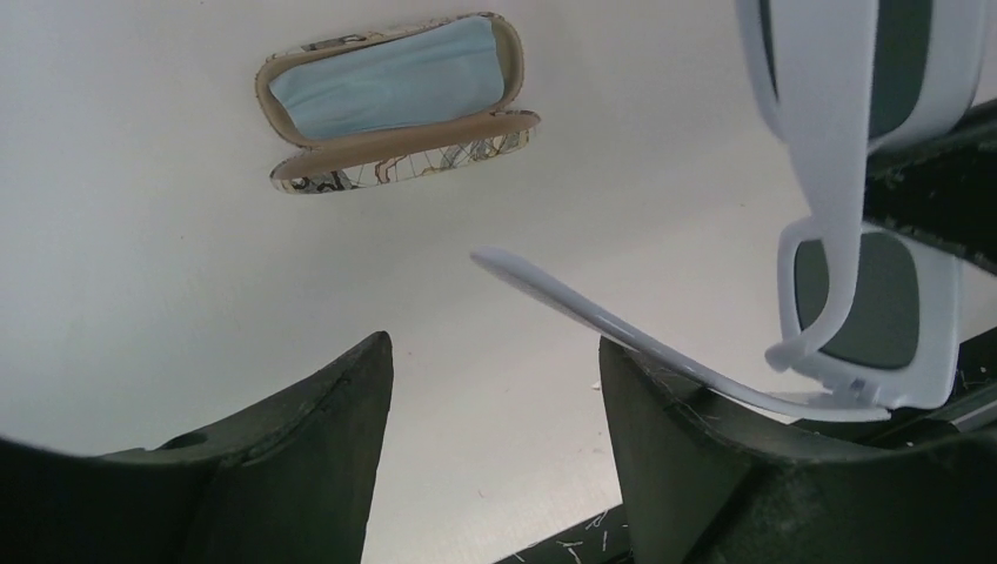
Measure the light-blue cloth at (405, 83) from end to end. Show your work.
Physical span ~ 12.9 cm
Edge pixels: (290, 116), (498, 57)
Apparent span = sqrt((498 - 290)**2 + (116 - 57)**2) = 216 px
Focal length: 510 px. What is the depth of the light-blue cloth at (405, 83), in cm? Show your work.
Distance = focal length * physical span / apparent span = 510 * 12.9 / 216 = 30.5 cm
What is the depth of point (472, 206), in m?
0.33
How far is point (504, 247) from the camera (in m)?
0.32
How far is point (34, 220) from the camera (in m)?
0.32
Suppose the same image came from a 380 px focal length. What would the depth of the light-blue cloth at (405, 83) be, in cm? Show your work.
Distance = focal length * physical span / apparent span = 380 * 12.9 / 216 = 22.7 cm
